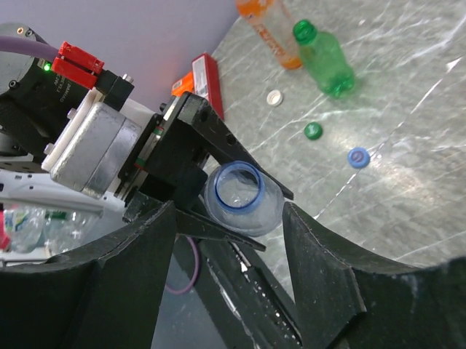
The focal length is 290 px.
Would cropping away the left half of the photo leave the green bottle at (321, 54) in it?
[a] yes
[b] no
a
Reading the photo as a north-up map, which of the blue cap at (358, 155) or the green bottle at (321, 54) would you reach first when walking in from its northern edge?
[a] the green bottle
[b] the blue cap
a
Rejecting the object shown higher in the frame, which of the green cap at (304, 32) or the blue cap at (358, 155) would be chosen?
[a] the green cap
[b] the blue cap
b
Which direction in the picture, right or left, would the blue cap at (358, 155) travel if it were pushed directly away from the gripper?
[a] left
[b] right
b
